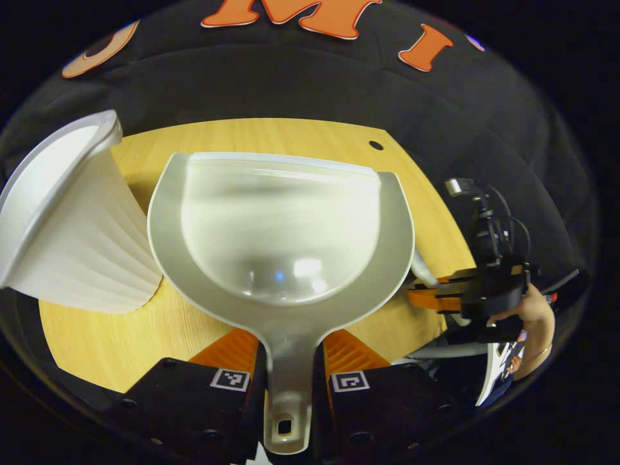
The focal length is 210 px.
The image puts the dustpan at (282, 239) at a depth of 5.9 in.
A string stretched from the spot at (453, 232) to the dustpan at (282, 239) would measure 17.9 in.
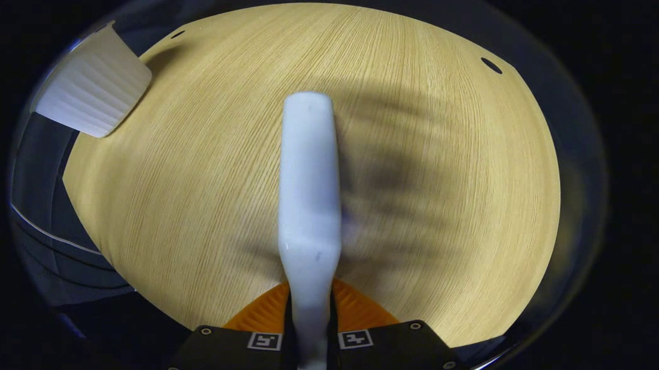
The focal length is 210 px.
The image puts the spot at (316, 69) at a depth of 6.6 in.
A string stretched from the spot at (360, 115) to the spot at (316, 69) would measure 2.9 in.
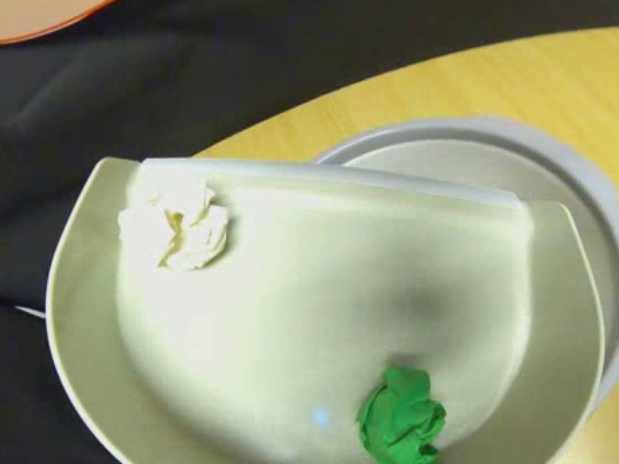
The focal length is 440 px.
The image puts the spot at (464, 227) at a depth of 6.7 in.
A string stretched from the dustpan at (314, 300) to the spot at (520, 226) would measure 3.8 in.
